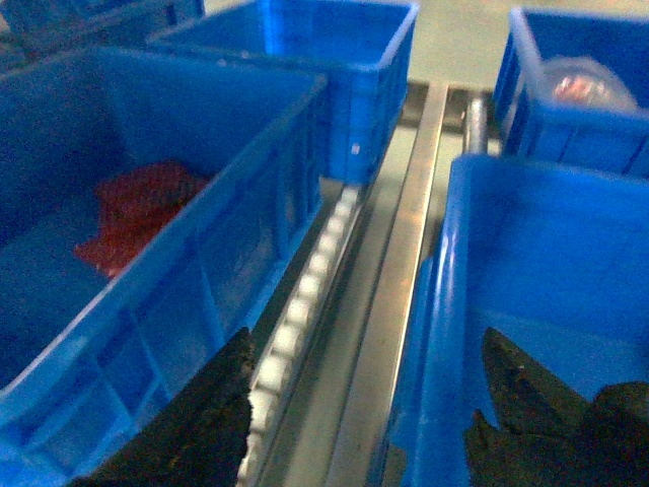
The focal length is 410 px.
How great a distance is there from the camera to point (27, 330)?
0.373 metres

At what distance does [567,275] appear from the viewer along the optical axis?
34.4cm

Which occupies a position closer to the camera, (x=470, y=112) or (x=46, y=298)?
(x=46, y=298)

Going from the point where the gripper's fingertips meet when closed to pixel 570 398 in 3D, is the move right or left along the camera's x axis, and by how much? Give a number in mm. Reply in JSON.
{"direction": "right", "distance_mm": 34}

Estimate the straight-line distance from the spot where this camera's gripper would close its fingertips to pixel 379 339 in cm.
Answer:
26.9

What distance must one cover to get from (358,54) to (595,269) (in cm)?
65.4

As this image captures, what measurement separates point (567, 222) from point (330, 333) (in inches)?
9.23

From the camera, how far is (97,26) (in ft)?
2.032

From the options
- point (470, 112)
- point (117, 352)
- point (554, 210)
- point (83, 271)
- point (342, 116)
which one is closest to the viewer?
point (117, 352)

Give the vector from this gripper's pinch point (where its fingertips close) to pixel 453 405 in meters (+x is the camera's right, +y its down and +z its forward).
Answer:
(0.042, 0.042, 0.072)

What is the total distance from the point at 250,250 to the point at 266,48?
63.7 cm

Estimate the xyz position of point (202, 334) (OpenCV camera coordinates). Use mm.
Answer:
(-94, 58, 293)

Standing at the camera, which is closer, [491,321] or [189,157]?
[491,321]

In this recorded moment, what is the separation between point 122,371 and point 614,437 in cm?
21.3

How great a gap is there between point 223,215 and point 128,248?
0.204m

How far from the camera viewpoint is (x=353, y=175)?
561mm

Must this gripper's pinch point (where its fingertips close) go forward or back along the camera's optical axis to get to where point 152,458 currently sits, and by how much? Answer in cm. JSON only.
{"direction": "back", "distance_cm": 3.4}

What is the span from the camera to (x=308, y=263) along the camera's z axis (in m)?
0.468

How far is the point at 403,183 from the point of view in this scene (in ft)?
1.842

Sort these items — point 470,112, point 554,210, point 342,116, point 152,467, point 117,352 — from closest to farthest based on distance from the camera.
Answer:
point 152,467, point 117,352, point 554,210, point 342,116, point 470,112

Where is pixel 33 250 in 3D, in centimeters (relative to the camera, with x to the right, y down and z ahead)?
(-32.5, -0.3, 44.2)

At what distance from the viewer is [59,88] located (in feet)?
1.544

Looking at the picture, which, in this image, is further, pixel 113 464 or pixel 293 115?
pixel 293 115

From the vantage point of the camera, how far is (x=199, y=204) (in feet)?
0.832

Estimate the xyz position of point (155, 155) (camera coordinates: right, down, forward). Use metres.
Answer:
(-0.248, -0.136, 0.570)

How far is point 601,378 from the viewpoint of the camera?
343mm

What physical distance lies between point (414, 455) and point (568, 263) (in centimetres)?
25.6
